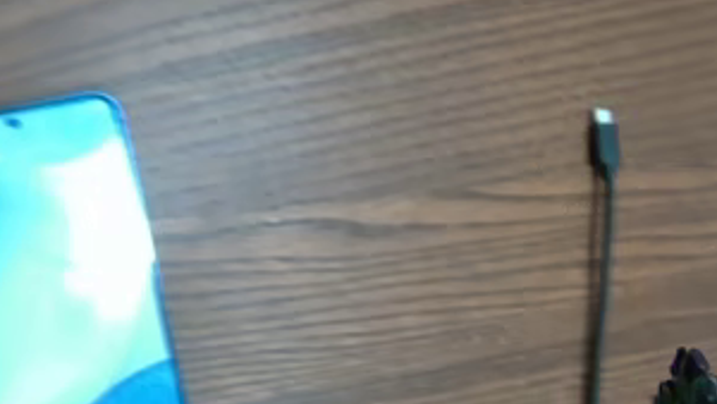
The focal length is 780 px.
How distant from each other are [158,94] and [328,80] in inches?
2.85

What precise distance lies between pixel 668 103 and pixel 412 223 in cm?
15.6

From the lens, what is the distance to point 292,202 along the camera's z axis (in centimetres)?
31.9

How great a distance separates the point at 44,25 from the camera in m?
0.283

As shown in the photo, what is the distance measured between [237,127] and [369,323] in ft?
0.321

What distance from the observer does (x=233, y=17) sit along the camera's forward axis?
31.2 cm

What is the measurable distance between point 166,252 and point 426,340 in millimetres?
118

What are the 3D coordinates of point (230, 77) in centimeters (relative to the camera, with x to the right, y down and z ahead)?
(-5.3, -5.1, 31.1)

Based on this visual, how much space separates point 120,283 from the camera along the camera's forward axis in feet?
0.926

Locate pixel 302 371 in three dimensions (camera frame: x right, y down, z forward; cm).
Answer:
(-2.3, 6.7, 31.8)

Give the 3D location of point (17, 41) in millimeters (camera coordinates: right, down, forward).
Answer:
(-129, -60, 279)

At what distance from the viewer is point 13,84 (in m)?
0.277

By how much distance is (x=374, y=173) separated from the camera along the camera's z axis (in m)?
0.334

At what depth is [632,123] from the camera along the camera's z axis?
1.277 ft

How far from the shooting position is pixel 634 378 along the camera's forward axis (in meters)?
0.382

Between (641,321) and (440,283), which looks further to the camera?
(641,321)

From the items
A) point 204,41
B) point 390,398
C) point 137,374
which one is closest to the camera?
point 137,374

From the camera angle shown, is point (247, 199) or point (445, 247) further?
point (445, 247)

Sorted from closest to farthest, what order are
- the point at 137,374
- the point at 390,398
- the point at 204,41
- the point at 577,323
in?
the point at 137,374 < the point at 204,41 < the point at 390,398 < the point at 577,323

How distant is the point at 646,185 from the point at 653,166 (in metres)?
0.011

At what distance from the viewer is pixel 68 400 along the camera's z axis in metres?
0.274

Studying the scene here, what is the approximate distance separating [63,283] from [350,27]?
15.8 cm

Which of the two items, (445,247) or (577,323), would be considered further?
(577,323)
